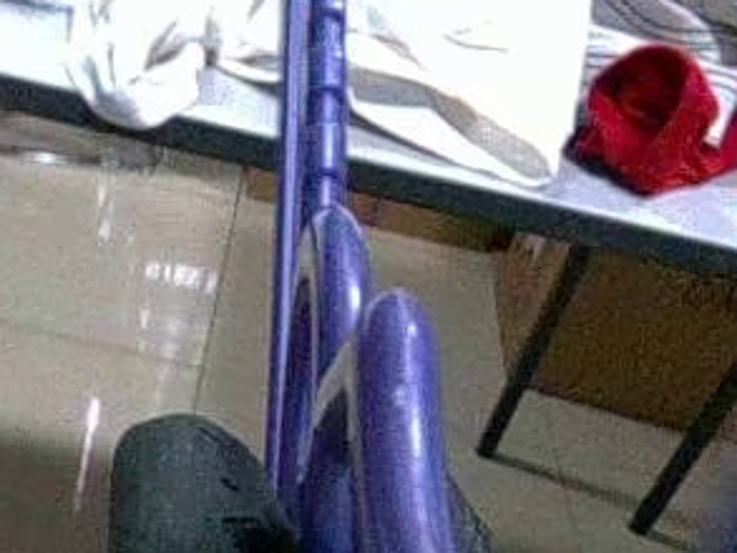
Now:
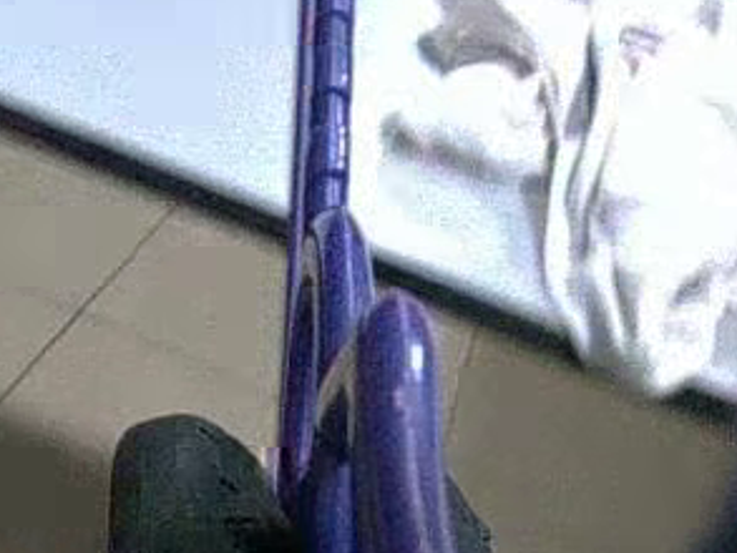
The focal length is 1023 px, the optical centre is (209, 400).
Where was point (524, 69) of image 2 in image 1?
out of view
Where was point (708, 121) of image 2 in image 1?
out of view
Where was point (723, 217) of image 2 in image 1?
out of view
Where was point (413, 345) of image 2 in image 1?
on the gripper
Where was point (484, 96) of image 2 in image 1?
out of view
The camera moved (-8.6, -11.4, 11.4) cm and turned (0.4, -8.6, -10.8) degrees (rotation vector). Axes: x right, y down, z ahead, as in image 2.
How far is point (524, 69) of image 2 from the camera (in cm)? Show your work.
Match in image 1: out of view, so can't triangulate
Estimated depth ≈ 45.7 cm
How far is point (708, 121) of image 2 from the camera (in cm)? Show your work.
Match in image 1: out of view, so can't triangulate
Estimated depth ≈ 41.4 cm
